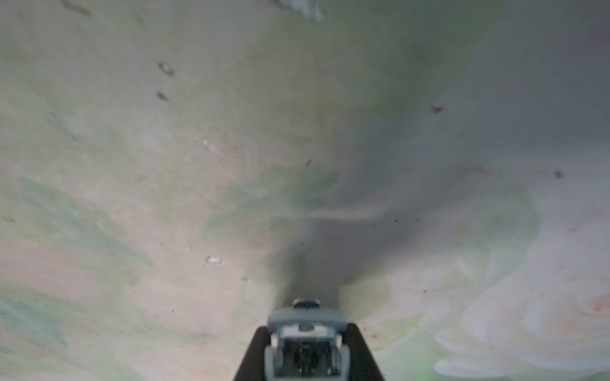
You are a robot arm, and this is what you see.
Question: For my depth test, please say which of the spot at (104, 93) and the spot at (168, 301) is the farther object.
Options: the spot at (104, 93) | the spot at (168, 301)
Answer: the spot at (168, 301)

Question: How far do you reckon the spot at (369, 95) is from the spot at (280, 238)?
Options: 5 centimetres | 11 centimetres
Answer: 5 centimetres

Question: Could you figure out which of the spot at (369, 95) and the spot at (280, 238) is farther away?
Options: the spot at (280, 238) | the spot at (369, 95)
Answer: the spot at (280, 238)

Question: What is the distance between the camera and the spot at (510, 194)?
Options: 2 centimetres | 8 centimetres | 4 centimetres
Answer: 8 centimetres

